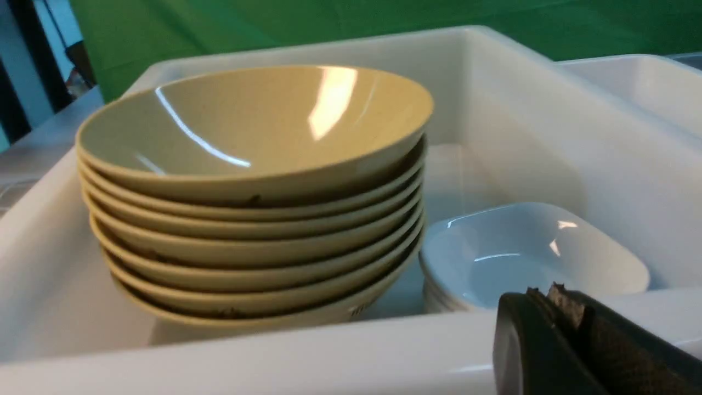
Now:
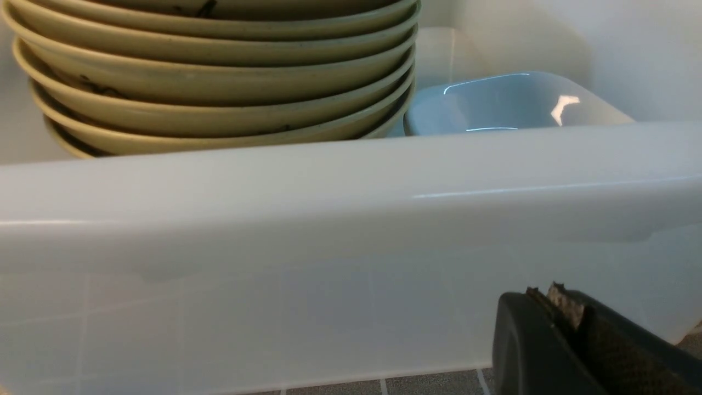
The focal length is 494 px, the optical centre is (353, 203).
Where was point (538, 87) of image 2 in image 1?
[537, 216]
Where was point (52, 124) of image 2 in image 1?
[119, 280]
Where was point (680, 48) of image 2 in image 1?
[657, 184]
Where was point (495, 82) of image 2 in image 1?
[497, 213]
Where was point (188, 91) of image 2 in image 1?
[236, 260]
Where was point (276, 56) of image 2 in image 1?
[307, 229]
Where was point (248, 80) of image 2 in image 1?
[284, 249]
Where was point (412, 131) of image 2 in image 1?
[425, 263]
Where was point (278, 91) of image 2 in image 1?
[308, 254]
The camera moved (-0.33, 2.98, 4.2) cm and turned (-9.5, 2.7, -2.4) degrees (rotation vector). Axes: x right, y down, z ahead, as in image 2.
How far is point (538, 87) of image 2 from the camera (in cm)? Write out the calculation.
Match in image 1: (537, 216)
Lens distortion: small
Without the rotation = (537, 216) rotated by (9.5, -2.7, 2.4) degrees = (513, 141)
Shift in y = 141 - 87 = 54 px
Pixels from centre = 141 - 203 = -62 px
Depth = (focal length * move down - pixels from centre * move ahead) / shift = (494 * 2.98 - (-62) * 4.2) / 54 = (1472.12 - (-260.4)) / 54 = 1732.52 / 54 = 32.1 cm
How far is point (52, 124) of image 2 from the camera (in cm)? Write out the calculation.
Match in image 1: (119, 280)
Lens distortion: small
Without the rotation = (119, 280) rotated by (9.5, -2.7, 2.4) degrees = (91, 188)
Shift in y = 188 - 124 = 64 px
Pixels from centre = 188 - 203 = -15 px
Depth = (focal length * move down - pixels from centre * move ahead) / shift = (494 * 2.98 - (-15) * 4.2) / 64 = (1472.12 - (-63)) / 64 = 1535.12 / 64 = 24.0 cm
